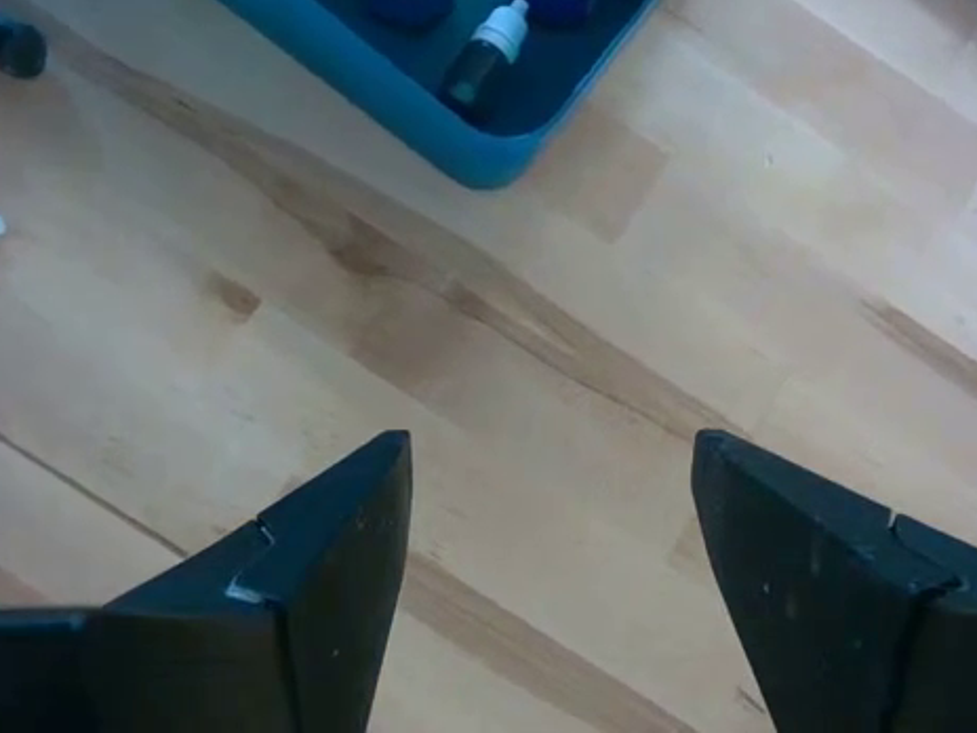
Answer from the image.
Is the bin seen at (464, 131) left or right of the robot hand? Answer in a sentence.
Horizontally, the bin seen at (464, 131) is offset from the gripper to the left.
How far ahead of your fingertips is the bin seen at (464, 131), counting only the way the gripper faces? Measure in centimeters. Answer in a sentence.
In the gripper's forward direction, the gap from the tips to the bin seen at (464, 131) measures 10.5 centimeters.
